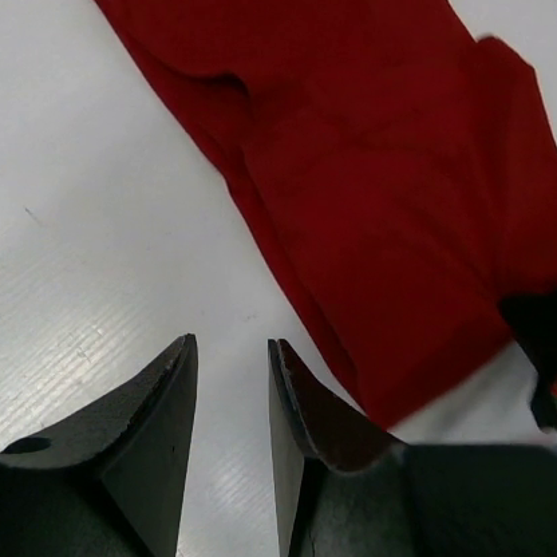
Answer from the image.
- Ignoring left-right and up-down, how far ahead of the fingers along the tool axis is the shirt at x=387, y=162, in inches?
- Approximately 8.2 in.
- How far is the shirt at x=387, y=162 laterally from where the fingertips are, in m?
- Around 0.095 m to the right.
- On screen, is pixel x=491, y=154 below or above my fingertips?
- Pixel x=491, y=154 appears above the fingertips in the image.
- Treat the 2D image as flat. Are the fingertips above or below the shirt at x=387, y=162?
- The fingertips appear below the shirt at x=387, y=162 in the 2D image.
